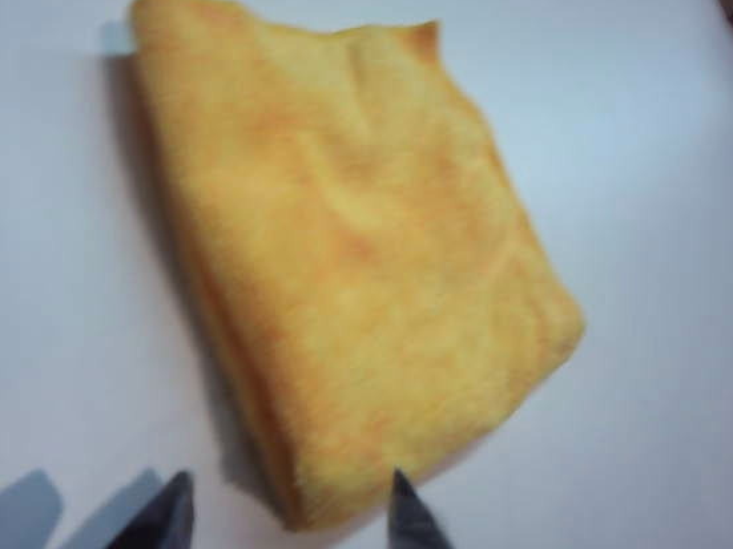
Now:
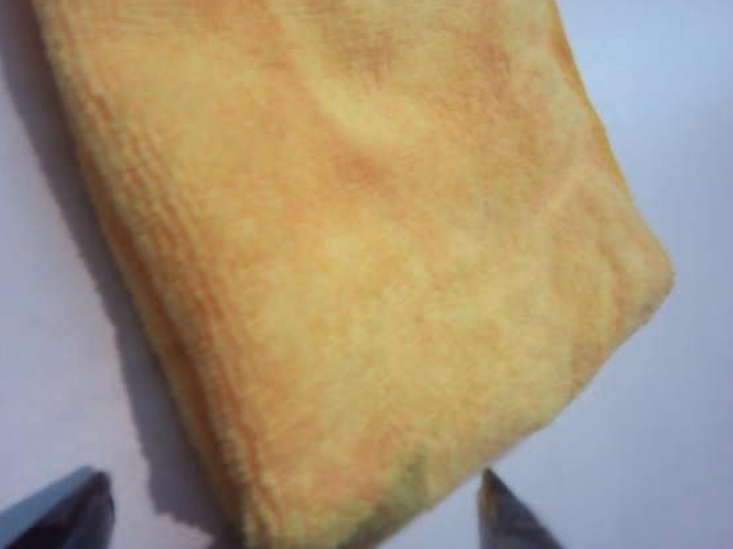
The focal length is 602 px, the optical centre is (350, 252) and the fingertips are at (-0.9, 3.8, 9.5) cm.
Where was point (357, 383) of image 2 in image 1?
[361, 387]
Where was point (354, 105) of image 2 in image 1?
[352, 203]
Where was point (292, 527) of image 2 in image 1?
[325, 472]
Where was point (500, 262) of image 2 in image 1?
[455, 311]
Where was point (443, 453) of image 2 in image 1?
[418, 438]
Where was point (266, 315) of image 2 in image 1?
[305, 339]
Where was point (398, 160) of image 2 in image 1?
[382, 240]
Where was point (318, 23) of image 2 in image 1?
[329, 150]
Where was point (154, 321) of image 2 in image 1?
[229, 348]
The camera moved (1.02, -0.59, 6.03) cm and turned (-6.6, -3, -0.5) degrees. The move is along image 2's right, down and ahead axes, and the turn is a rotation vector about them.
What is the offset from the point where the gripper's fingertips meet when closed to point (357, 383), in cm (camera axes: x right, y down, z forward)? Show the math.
In image 1: (361, 387)
Lens distortion: small
With the camera's turn undone = (361, 387) rotated by (6.6, 3, 0.5) degrees = (391, 316)
Disparity in y = 316 - 383 = -67 px
Pixels from centre = 316 - 252 = 64 px
Depth = (focal length * move down - pixels from centre * move ahead) / disparity = (602 * (-0.59) - 64 * 6.03) / (-67) = (-355.18 - 385.92) / (-67) = -741.1 / (-67) = 11.1 cm
Right of the camera = (x - centre x) * depth / focal length = (357 - 350) * 11.1 / 602 = 0.1 cm
Down from the camera = (y - centre y) * depth / focal length = (383 - 252) * 11.1 / 602 = 2.4 cm
Offset = (right, down, depth) - fingertips = (0.1, 2.4, 11.1) - (-0.9, 3.8, 9.5) = (1.0, -1.4, 1.6) cm
Between the fingers? no
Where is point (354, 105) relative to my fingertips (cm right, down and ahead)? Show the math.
In image 1: (352, 203)
Lens distortion: small
With the camera's turn undone = (352, 203) rotated by (6.6, 3, 0.5) degrees = (385, 132)
Disparity in x = 385 - 354 = 31 px
Pixels from centre = 385 - 350 = 35 px
Depth = (focal length * move right - pixels from centre * move ahead) / disparity = (602 * 1.02 - 35 * 6.03) / 31 = (614.04 - 211.05) / 31 = 402.99 / 31 = 13.0 cm
Right of the camera = (x - centre x) * depth / focal length = (354 - 350) * 13.0 / 602 = 0.1 cm
Down from the camera = (y - centre y) * depth / focal length = (105 - 252) * 13.0 / 602 = -3.2 cm
Offset = (right, down, depth) - fingertips = (0.1, -3.2, 13.0) - (-0.9, 3.8, 9.5) = (1.0, -7.0, 3.5) cm
Between the fingers? no
